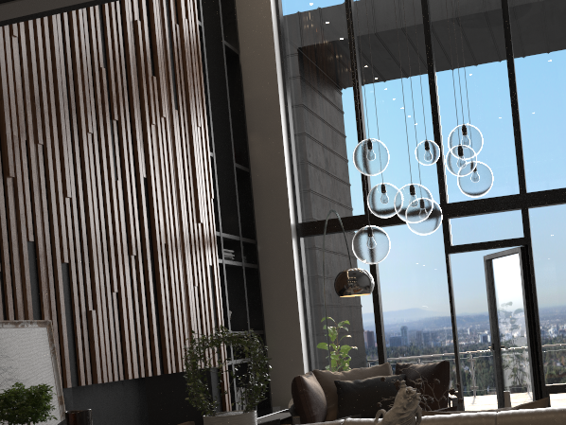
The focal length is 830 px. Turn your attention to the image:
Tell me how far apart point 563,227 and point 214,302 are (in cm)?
376

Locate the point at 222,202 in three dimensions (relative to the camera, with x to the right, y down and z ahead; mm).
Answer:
(-646, -101, 9188)

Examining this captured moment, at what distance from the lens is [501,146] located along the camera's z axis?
8955 millimetres

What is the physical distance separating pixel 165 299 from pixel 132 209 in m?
0.82

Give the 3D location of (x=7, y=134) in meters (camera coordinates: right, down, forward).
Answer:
(-1.68, -0.46, 5.36)

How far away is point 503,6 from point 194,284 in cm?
450

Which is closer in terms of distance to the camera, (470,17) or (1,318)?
(1,318)

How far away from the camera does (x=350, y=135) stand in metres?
9.56

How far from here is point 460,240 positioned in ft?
29.5

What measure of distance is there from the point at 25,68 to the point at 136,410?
119 inches

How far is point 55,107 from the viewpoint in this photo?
5.97 m

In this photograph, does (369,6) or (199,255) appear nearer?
(199,255)

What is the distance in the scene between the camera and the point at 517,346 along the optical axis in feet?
29.2

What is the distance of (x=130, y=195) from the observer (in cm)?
666

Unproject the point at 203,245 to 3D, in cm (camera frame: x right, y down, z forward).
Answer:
(-74, 32, 781)

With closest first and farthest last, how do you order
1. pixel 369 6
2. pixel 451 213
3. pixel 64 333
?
pixel 64 333
pixel 451 213
pixel 369 6

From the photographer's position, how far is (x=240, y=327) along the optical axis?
8949mm

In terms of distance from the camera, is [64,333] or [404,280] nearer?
[64,333]

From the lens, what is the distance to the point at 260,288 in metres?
9.41

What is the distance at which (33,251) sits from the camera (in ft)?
17.9

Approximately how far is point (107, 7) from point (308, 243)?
12.3ft

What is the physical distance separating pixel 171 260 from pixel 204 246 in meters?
0.71

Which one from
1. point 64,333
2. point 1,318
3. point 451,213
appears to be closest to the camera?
point 1,318
